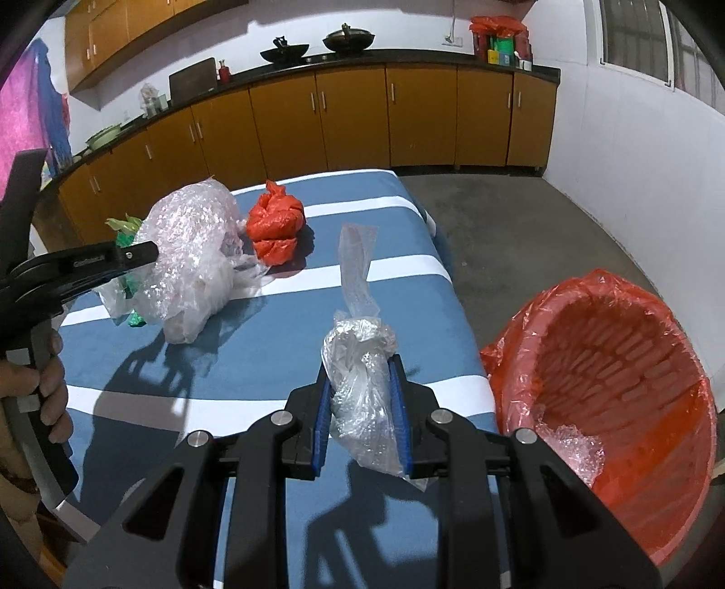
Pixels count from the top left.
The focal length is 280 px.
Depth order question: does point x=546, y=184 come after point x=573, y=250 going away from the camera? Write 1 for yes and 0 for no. 1
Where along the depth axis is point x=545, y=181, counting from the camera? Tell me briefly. Along the camera's viewing axis, point x=545, y=181 is 1585 millimetres out.
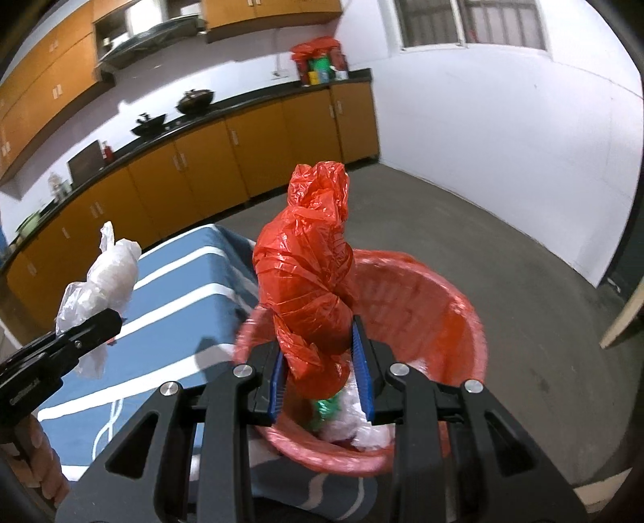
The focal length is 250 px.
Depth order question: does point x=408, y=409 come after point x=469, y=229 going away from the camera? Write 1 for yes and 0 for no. 0
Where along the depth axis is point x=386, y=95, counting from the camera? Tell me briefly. Along the camera's viewing axis, point x=386, y=95 is 1527 millimetres out.
